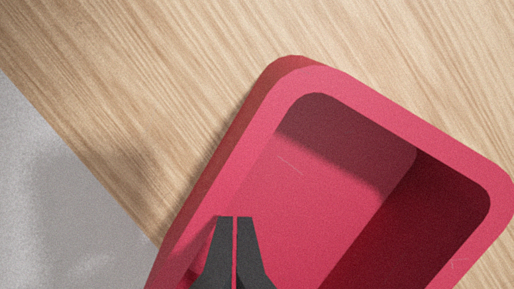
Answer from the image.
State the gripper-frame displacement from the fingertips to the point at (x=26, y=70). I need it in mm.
left 83 millimeters, up 40 millimeters and forward 55 millimeters
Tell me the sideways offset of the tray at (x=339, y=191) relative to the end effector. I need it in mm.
right 42 millimeters
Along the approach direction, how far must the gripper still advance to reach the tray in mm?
49 millimeters
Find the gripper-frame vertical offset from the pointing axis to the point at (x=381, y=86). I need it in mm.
up 35 millimeters
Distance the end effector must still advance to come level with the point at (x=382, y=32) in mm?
53 millimeters
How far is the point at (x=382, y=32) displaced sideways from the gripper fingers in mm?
right 54 millimeters
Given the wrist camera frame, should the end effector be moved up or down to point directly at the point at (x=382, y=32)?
up
